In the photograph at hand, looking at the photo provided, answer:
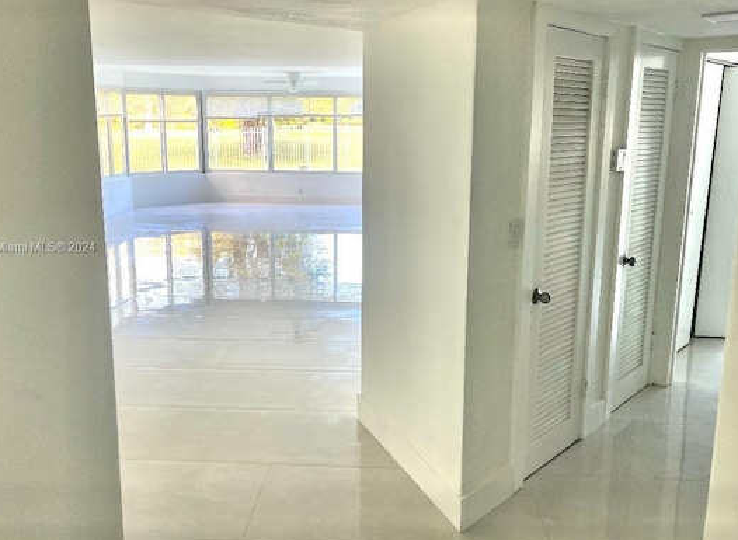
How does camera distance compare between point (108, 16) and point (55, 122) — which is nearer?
point (55, 122)

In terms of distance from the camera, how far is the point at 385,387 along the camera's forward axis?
10.3ft

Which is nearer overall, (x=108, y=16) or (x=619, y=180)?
(x=619, y=180)

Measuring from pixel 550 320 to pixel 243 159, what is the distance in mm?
10029

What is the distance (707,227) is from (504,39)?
3.04m

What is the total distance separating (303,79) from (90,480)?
1014 cm

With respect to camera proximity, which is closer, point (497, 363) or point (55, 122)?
point (55, 122)

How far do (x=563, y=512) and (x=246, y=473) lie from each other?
4.56 feet

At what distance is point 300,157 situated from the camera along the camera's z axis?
1208 cm

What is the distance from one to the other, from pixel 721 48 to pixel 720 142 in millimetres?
1171

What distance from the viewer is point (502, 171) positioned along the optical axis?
2385 millimetres

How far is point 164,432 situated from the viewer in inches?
129

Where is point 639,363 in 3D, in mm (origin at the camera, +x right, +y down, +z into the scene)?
(1614, 560, 3827)

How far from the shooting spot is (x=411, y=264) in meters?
2.77

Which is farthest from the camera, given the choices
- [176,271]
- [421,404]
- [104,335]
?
[176,271]

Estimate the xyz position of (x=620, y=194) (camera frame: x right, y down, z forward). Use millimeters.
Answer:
(1262, -381, 3179)

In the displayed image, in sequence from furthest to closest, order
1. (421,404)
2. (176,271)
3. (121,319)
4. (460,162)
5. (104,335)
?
(176,271) → (121,319) → (421,404) → (460,162) → (104,335)

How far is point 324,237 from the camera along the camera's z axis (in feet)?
28.1

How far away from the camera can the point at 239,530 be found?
2.52 metres

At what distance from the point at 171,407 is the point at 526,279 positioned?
212cm

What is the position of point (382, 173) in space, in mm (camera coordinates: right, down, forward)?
(62, -453, 2950)

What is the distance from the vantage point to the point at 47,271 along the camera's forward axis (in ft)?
4.22

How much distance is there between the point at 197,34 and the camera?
15.7 feet
